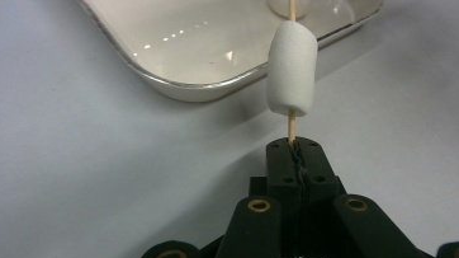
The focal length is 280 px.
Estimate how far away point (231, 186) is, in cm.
10.7
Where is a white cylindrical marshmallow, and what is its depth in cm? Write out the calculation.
Pixel: (293, 46)
Opposite edges: (287, 115), (296, 24)
Apparent span = √((296 - 287)² + (115 - 24)²) = 91 px
True span ≈ 2.6 cm
Depth = focal length · true span / apparent span = 280 · 2.6 / 91 = 8.0 cm
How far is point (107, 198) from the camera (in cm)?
9.5
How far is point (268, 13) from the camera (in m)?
0.154
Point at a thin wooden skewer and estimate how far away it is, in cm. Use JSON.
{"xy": [292, 111], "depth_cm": 8.4}
